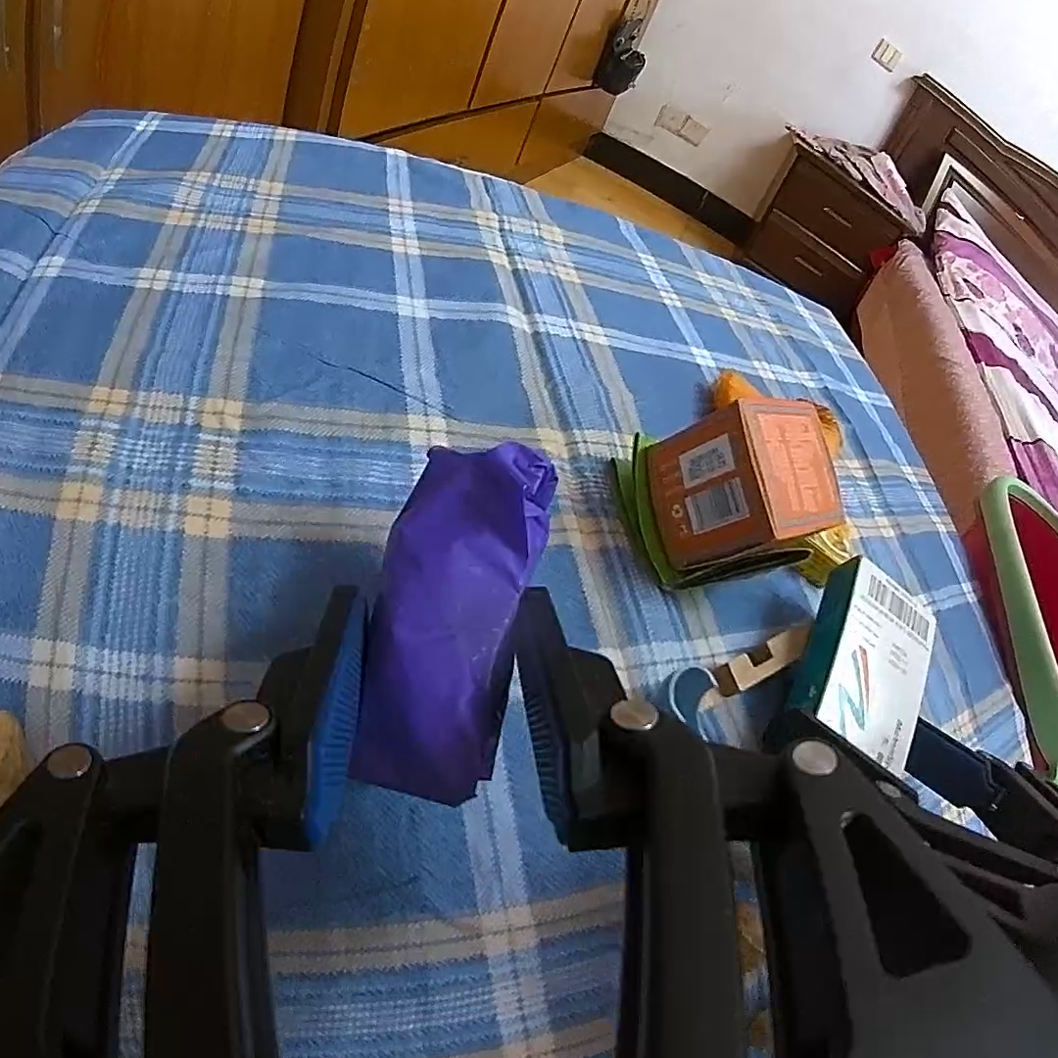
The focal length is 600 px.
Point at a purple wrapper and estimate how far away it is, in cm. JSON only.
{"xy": [468, 537], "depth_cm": 11.8}
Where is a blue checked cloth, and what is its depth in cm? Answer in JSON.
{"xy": [82, 457], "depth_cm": 15.3}
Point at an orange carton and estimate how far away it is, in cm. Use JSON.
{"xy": [746, 479], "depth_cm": 15.7}
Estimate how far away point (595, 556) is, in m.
0.185
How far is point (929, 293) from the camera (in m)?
1.111
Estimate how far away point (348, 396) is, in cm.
19.9
